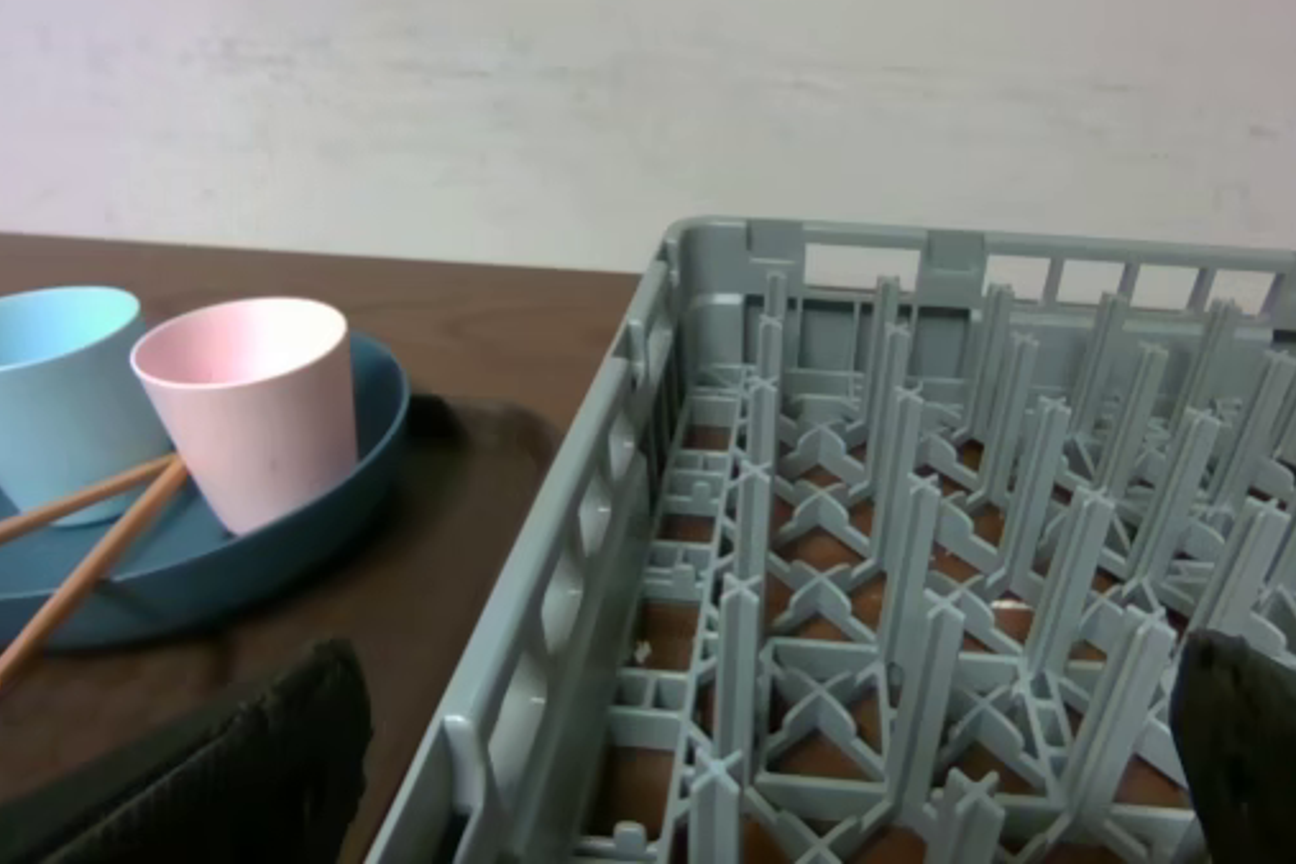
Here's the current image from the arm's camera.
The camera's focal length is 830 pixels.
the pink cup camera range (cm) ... 30.1
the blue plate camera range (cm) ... 27.8
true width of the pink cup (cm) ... 6.9
